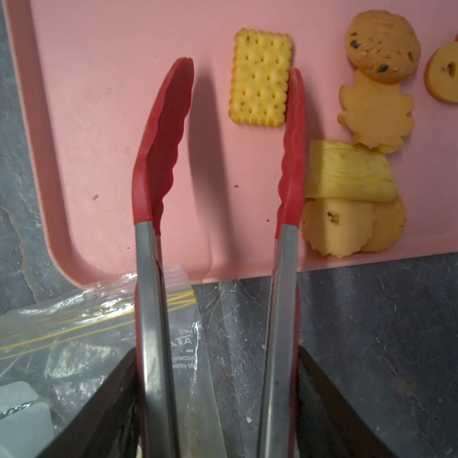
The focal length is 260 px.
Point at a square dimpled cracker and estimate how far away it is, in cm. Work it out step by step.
Pixel: (263, 51)
Endpoints: (232, 75), (287, 80)
Apparent span = √((287 − 232)² + (80 − 75)²) = 55 px
Real span ≈ 3.1 cm
Distance from the camera = focal length × real span / apparent span = 260 × 3.1 / 55 = 14.7 cm
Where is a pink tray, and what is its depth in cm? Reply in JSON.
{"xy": [95, 53], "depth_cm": 14.9}
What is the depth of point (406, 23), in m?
0.145
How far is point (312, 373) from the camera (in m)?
0.070
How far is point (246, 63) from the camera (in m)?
0.141
